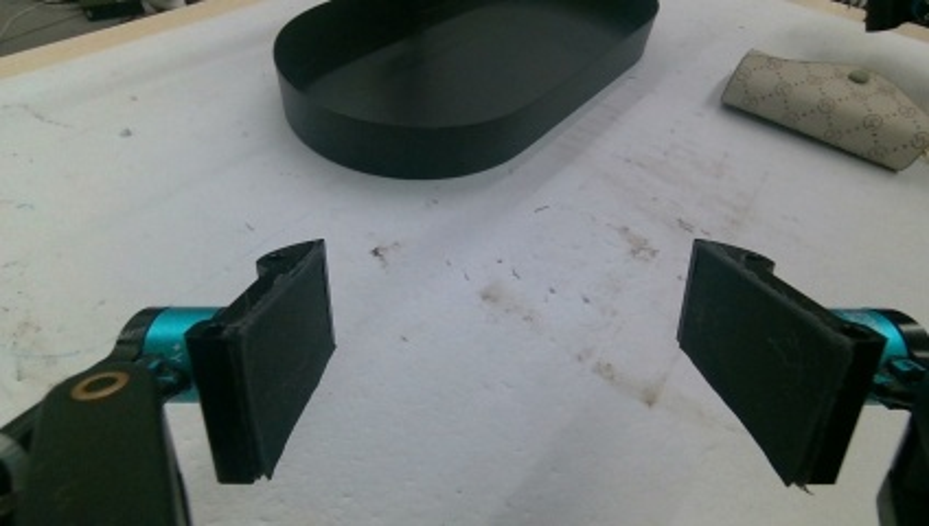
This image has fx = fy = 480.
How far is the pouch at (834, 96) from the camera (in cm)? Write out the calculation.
Real size: about 4.8 cm
Opposite edges: (818, 139), (846, 65)
Apparent size = sqrt((846 - 818)^2 + (139 - 65)^2) = 79 px
Depth = focal length * real size / apparent size = 480 * 4.8 / 79 = 29.2 cm
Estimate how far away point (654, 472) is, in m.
0.152
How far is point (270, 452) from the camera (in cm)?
7.6
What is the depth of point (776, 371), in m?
0.078
